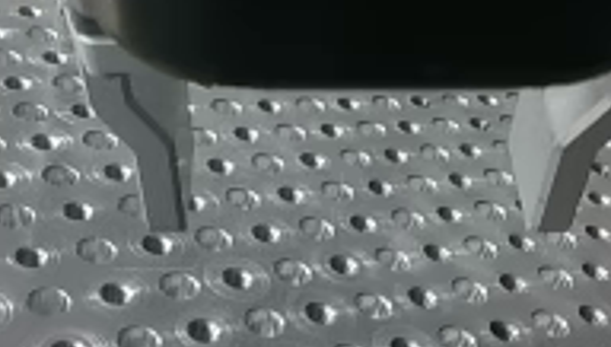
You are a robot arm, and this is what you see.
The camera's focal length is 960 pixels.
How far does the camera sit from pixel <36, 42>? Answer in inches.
Approximately 11.0 inches.
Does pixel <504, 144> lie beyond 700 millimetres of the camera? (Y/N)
N.
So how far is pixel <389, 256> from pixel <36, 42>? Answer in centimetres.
Approximately 12.2 centimetres.
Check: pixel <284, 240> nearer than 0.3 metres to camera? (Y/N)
Y.
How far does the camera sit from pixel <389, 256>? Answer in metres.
Approximately 0.239 metres.
